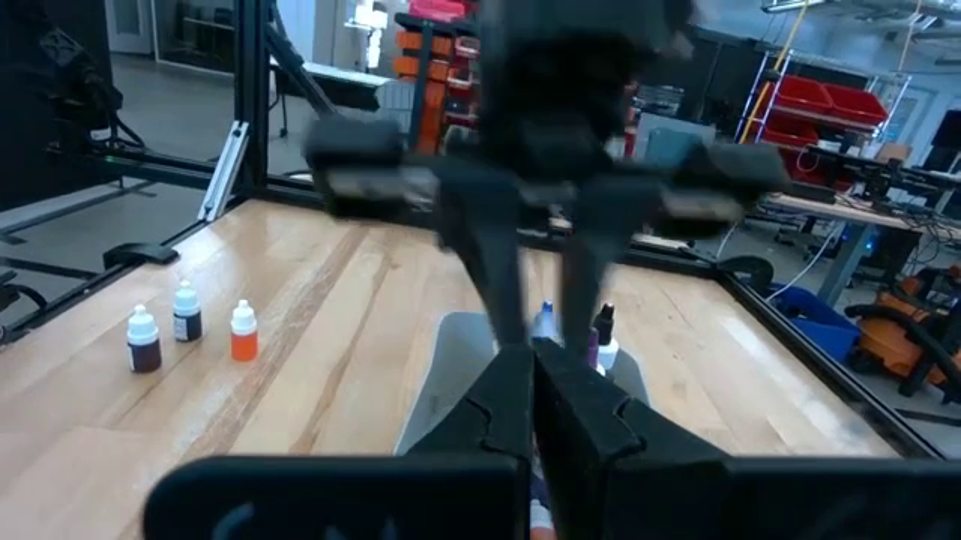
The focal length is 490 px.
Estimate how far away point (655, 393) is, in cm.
44.2
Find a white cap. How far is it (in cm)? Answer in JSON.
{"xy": [141, 324], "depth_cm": 33.3}
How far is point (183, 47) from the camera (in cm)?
449.7
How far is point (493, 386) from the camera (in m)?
0.079
